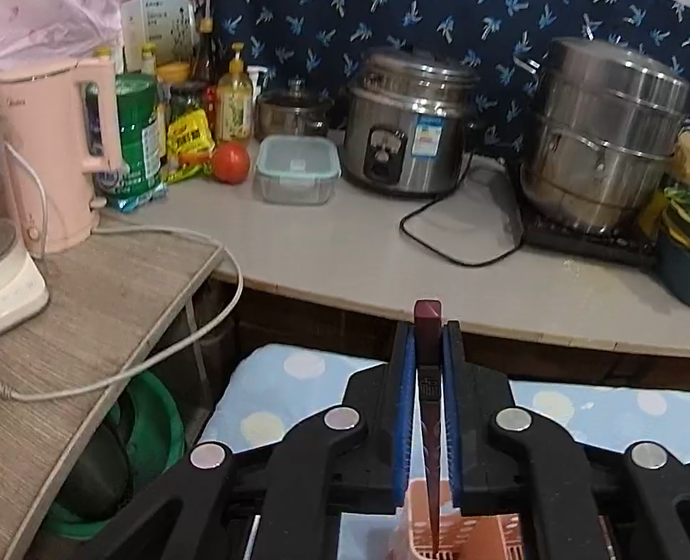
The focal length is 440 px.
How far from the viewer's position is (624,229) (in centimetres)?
67.8

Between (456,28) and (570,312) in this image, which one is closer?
(570,312)

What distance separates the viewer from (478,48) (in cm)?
85.0

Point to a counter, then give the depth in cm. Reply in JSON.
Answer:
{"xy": [534, 285], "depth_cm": 62.0}

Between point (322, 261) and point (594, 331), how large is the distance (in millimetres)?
401

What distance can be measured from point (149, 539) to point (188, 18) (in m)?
1.147

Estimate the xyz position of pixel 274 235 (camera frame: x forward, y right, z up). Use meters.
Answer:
(0.667, -0.110, 0.066)

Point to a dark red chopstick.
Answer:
(429, 441)

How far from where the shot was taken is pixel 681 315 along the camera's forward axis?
1.866 feet

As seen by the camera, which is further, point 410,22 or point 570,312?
point 410,22

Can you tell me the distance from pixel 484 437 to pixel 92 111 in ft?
2.077

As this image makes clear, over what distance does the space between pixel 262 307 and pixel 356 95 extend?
41.2cm

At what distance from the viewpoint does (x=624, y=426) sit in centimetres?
43.4

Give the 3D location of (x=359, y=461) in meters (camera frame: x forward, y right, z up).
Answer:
(0.075, 0.001, -0.033)

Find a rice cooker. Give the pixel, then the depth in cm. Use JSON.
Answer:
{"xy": [410, 128], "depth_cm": 71.4}

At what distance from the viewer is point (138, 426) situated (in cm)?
63.1

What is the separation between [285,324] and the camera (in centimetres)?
76.9

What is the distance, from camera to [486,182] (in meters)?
0.931

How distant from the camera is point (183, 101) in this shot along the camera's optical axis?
0.797 meters

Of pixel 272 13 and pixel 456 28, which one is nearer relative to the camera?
pixel 456 28
